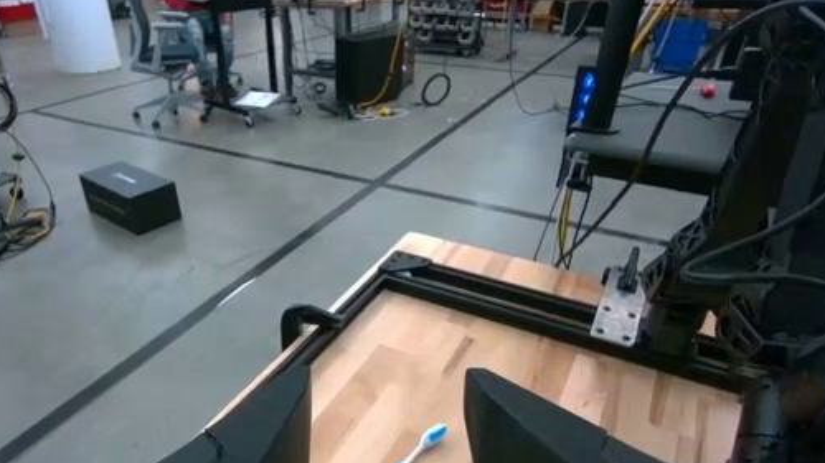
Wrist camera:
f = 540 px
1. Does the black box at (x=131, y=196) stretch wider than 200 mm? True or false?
true
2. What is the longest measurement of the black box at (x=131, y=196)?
60.3 cm
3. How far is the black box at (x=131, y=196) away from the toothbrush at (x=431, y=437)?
250.3 cm
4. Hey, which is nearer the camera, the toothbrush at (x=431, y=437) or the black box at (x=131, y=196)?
the toothbrush
